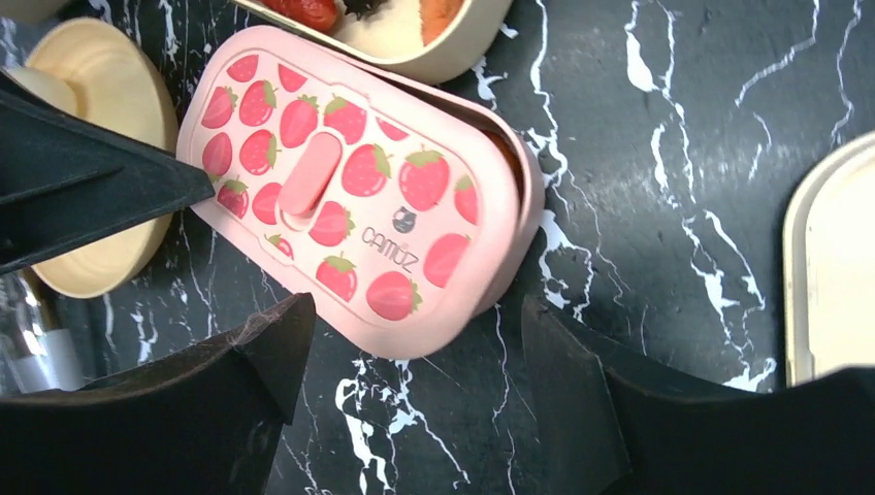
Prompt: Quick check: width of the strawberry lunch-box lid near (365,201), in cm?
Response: about 10 cm

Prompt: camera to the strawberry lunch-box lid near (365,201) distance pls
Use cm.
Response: about 19 cm

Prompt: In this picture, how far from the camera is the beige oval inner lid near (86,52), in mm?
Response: about 337 mm

